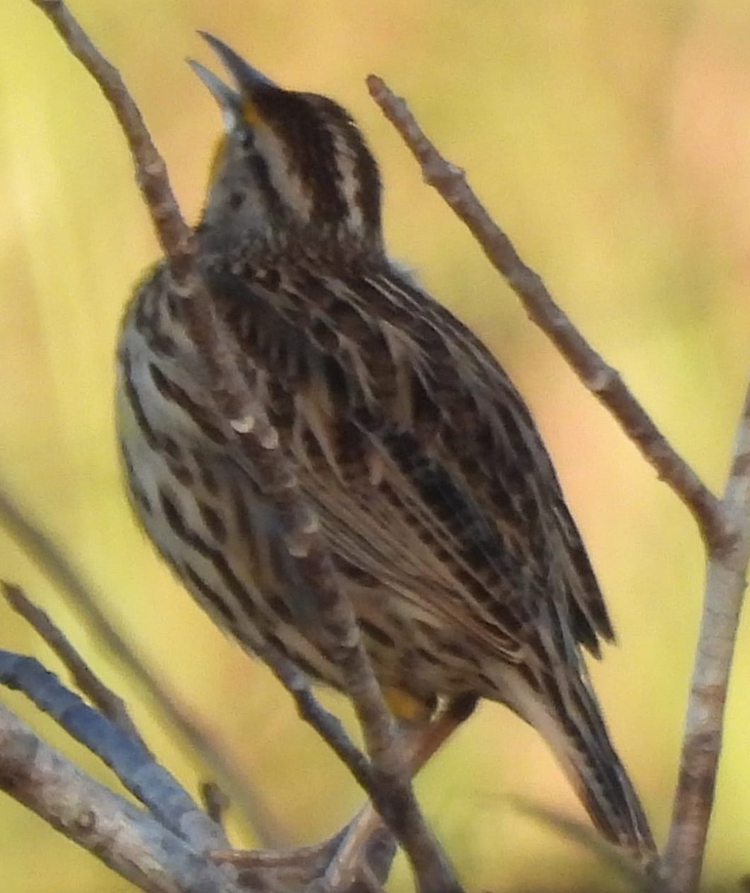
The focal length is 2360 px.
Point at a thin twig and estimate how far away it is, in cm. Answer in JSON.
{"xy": [556, 321], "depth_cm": 50.8}
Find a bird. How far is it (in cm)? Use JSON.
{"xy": [360, 446], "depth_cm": 57.0}
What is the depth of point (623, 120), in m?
0.805
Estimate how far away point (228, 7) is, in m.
0.783
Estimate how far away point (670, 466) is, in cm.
51.9
